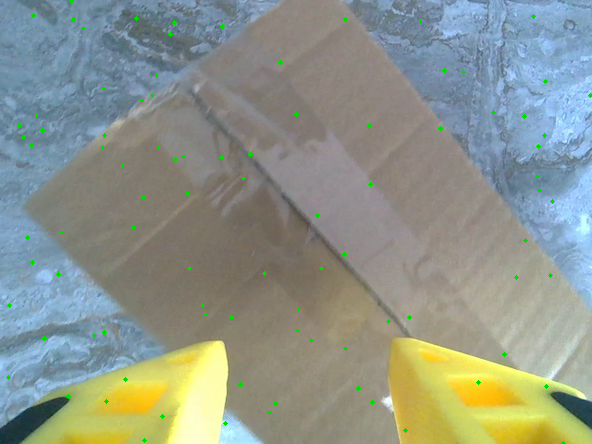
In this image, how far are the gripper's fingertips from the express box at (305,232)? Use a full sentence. From the fingertips, the distance to the express box at (305,232) comes to 47 mm.
